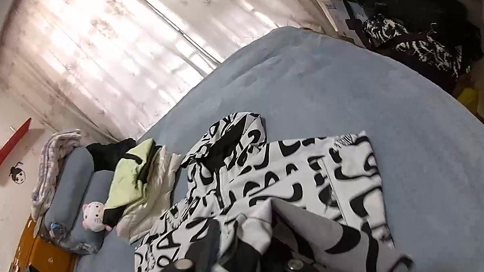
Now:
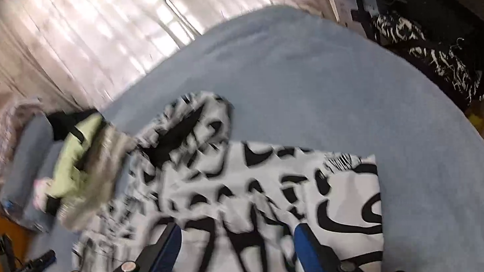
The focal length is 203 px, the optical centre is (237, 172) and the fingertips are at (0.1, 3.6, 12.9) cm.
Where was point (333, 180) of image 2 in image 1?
[342, 152]
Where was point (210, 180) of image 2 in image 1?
[259, 170]
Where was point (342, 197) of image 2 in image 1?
[349, 161]
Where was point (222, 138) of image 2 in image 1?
[260, 141]
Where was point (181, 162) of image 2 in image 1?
[231, 163]
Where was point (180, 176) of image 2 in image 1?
[234, 173]
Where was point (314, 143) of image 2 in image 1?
[327, 132]
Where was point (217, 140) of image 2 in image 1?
[257, 143]
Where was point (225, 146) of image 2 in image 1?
[265, 145]
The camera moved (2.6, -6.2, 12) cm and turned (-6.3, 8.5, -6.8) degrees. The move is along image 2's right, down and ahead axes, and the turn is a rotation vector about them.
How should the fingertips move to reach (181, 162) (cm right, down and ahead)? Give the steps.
Same point in image 1: (231, 163)
Lens distortion: small
Corrected for the turn = (231, 163) rotated by (6.3, -8.5, 6.8) degrees = (203, 138)
Disparity in y = 138 - 162 = -24 px
Pixels from centre = 138 - 172 = -34 px
Depth = (focal length · move down - pixels from centre · move ahead) / disparity = (203 · (-6.2) - (-34) · 12) / (-24) = (-1258.6 - (-408)) / (-24) = -850.6 / (-24) = 35.4 cm
Right of the camera ≈ -10.2 cm
Down from the camera ≈ -1.8 cm
From the fingertips = (right, down, depth) - fingertips = (-10.2, -1.8, 35.4) - (0.1, 3.6, 12.9) = (-10.3, -5.4, 22.5) cm
Between the fingers? no
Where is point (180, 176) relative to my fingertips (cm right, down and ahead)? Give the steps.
Same point in image 1: (234, 173)
Lens distortion: small
Corrected for the turn = (234, 173) rotated by (6.3, -8.5, 6.8) degrees = (205, 148)
Disparity in y = 148 - 176 = -28 px
Pixels from centre = 148 - 172 = -24 px
Depth = (focal length · move down - pixels from centre · move ahead) / disparity = (203 · (-6.2) - (-24) · 12) / (-28) = (-1258.6 - (-288)) / (-28) = -970.6 / (-28) = 34.7 cm
Right of the camera ≈ -10.0 cm
Down from the camera ≈ 0.8 cm
From the fingertips = (right, down, depth) - fingertips = (-10.0, 0.8, 34.7) - (0.1, 3.6, 12.9) = (-10.1, -2.8, 21.8) cm
Between the fingers? no
